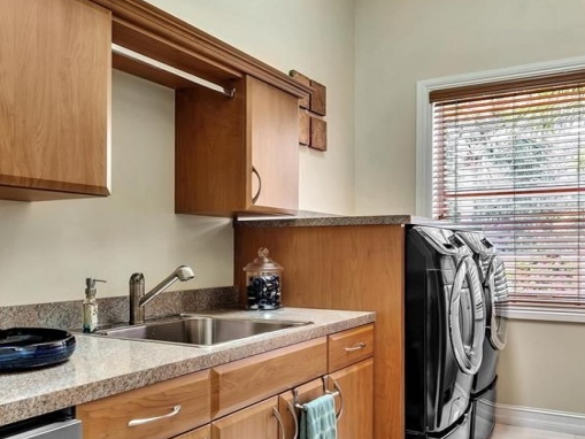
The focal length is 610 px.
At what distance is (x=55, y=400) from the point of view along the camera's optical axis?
1.11m

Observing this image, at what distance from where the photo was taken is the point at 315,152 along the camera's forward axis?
12.5 feet

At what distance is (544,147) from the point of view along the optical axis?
3.92m

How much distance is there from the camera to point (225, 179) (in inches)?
98.6

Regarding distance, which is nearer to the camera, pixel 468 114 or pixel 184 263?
pixel 184 263

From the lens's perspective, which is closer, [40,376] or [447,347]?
[40,376]

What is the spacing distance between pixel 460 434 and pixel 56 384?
2246mm

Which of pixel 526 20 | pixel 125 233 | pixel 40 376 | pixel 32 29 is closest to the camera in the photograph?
pixel 40 376

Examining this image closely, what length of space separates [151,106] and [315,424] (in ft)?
4.55

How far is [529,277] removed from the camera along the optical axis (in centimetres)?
392

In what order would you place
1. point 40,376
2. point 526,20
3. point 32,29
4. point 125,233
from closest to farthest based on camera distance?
point 40,376
point 32,29
point 125,233
point 526,20

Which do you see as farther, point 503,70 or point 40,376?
point 503,70

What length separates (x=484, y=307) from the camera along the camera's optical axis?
10.5 ft

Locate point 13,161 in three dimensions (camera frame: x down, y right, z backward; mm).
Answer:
(-145, -686, -1419)

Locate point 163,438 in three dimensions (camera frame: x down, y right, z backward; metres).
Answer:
(0.53, -0.31, -1.43)

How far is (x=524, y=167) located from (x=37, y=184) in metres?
3.20

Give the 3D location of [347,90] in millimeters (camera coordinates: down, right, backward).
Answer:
(-874, 356, -4279)

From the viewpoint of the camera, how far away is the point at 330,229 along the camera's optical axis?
2781 millimetres

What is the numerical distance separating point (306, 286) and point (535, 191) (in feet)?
5.95

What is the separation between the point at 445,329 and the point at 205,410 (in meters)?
1.37

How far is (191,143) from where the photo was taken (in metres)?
2.57

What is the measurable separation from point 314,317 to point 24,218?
118 cm

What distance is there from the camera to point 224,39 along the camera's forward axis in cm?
294
